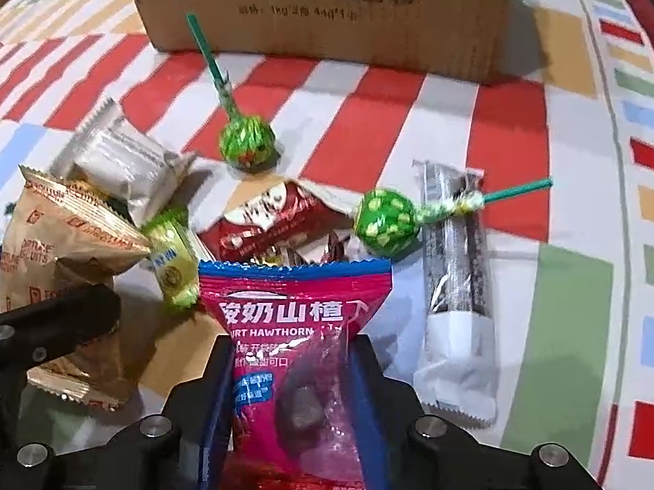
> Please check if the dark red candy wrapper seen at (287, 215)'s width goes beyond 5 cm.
no
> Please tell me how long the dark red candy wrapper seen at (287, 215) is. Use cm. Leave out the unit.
4.5
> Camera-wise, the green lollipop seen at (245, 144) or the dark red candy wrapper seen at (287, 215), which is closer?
dark red candy wrapper
